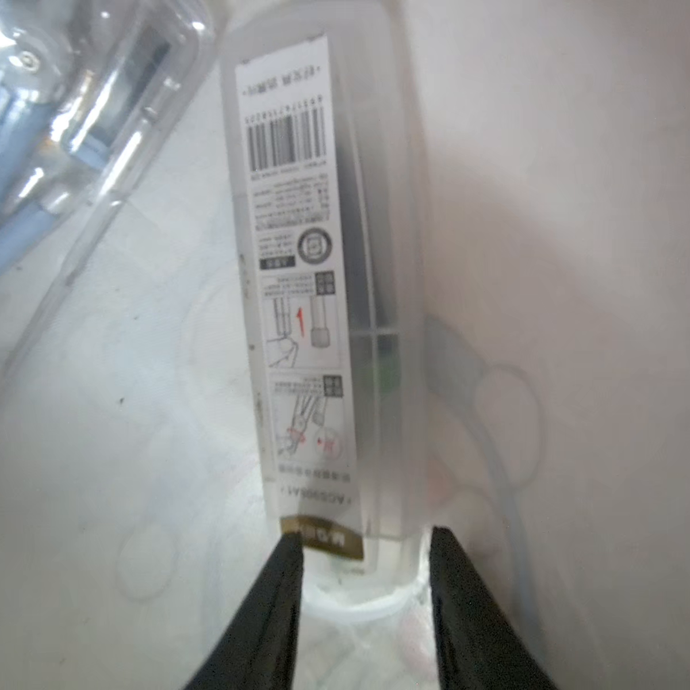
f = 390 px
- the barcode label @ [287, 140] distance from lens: 9.0 centimeters
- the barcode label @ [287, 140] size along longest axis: 1.9 centimeters
